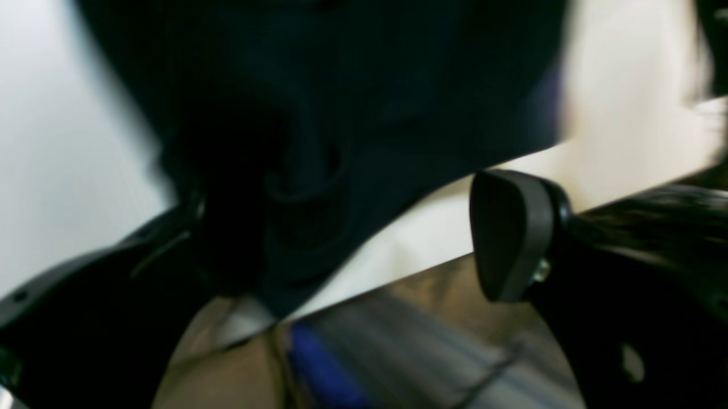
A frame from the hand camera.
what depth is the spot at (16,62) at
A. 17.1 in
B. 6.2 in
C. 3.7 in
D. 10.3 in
C

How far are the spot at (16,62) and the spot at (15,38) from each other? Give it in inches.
0.3 in

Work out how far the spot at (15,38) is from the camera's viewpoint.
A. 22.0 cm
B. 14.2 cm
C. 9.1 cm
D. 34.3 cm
C

